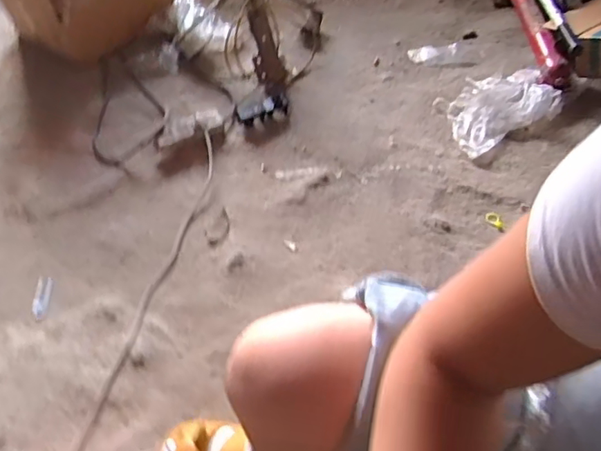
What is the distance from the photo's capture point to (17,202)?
1.254 m

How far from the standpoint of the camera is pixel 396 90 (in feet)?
4.544

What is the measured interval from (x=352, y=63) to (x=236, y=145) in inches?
16.59

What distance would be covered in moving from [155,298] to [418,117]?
2.427 ft

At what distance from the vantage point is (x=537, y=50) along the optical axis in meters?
1.460

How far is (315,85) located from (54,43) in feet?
2.716

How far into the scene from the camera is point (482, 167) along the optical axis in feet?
3.958

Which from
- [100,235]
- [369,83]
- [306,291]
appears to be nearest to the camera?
[306,291]

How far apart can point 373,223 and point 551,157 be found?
0.425 meters

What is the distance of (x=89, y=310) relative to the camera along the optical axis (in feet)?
3.452

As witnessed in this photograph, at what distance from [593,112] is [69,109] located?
1329 millimetres

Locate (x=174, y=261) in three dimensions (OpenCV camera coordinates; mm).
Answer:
(-257, 73, 1110)

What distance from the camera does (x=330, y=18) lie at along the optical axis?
161.3cm

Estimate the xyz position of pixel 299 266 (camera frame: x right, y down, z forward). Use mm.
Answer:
(-1, 82, 1089)

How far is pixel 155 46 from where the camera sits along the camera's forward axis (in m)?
1.607

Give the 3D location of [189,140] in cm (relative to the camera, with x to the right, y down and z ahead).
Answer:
(-26.5, -20.3, 129.5)

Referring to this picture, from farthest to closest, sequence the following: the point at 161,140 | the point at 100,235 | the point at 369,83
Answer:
the point at 369,83
the point at 161,140
the point at 100,235

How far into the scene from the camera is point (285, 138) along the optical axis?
1280 mm

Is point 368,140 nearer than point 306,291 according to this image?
No

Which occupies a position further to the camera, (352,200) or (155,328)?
(352,200)

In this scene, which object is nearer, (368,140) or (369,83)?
(368,140)

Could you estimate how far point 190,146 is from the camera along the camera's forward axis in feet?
4.154

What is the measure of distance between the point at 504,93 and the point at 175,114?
2.566 feet
